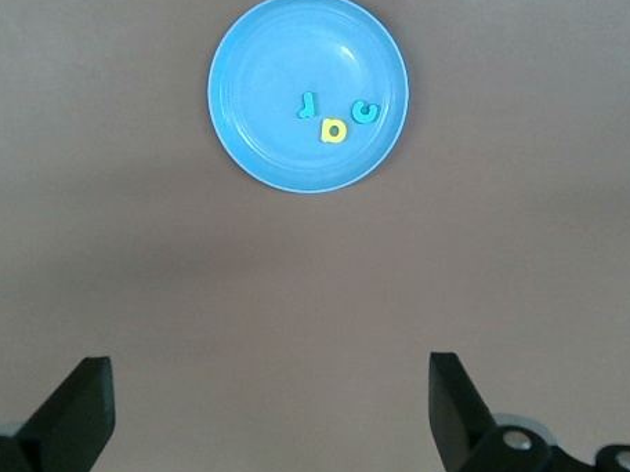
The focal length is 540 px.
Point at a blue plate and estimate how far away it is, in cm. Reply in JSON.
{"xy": [308, 82], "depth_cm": 54.4}
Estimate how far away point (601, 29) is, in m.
0.529
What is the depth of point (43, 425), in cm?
11.5
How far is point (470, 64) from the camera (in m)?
0.539
